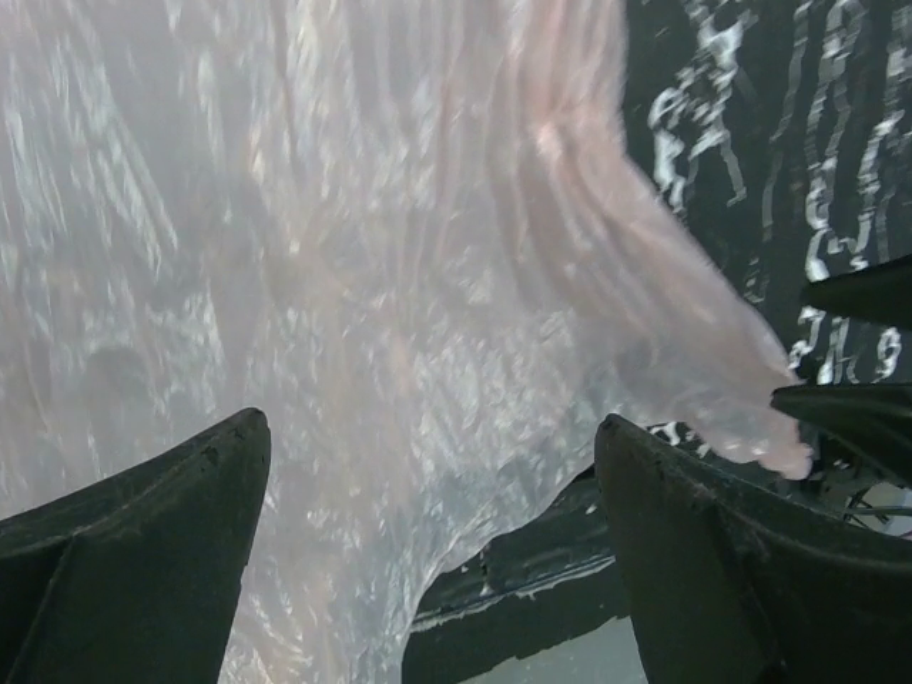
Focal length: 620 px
To be level with the trash bag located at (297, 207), the gripper must still advance 0.130 m.
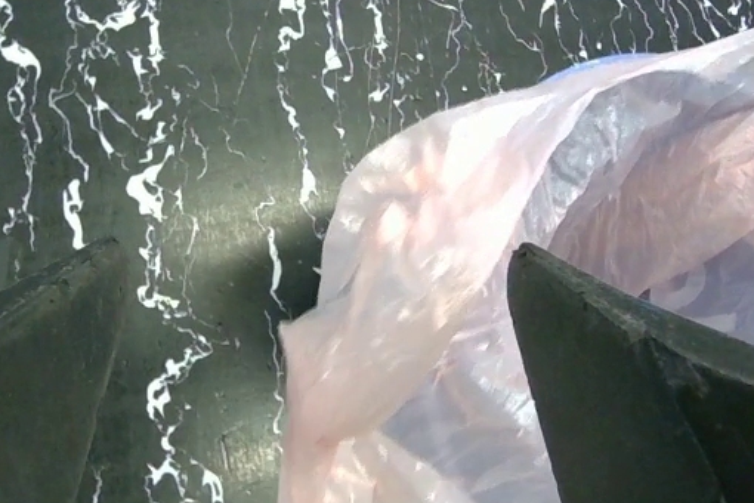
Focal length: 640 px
To be level with the trash bag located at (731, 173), the gripper must still advance 0.101 m.
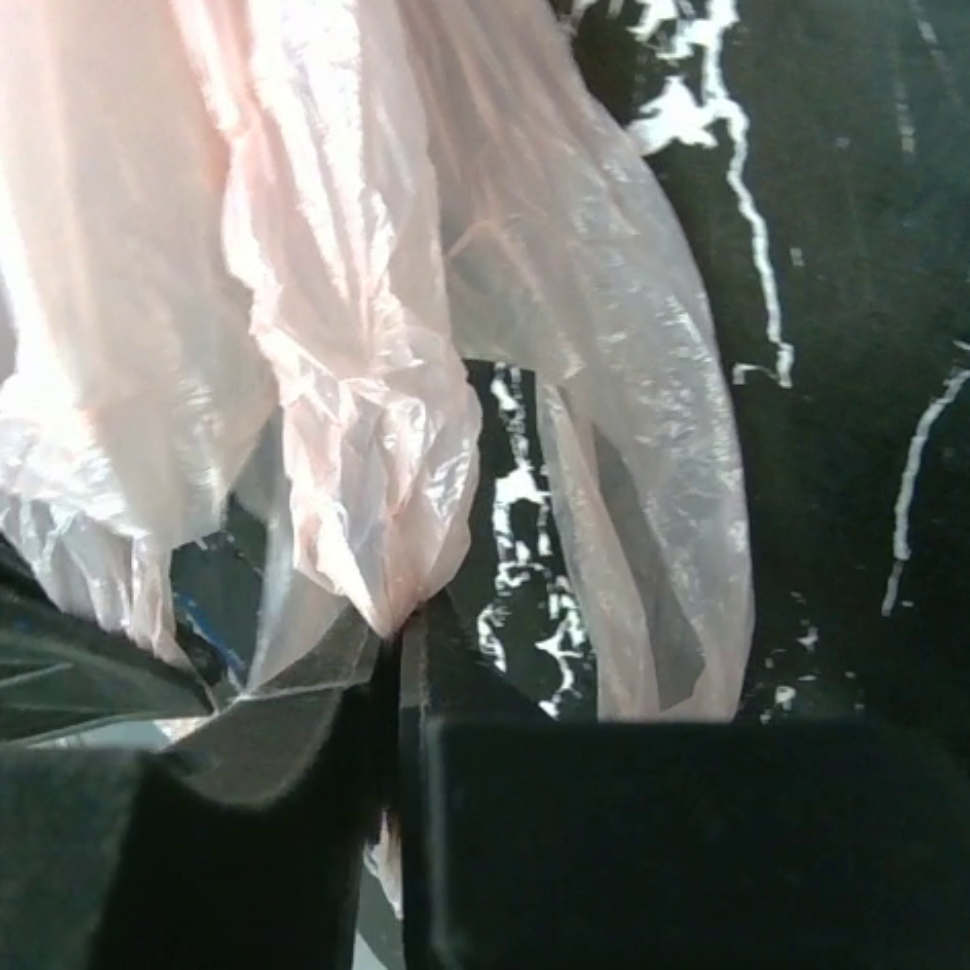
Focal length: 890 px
To be level with the trash bag located at (317, 247), the gripper must still advance 0.034 m.
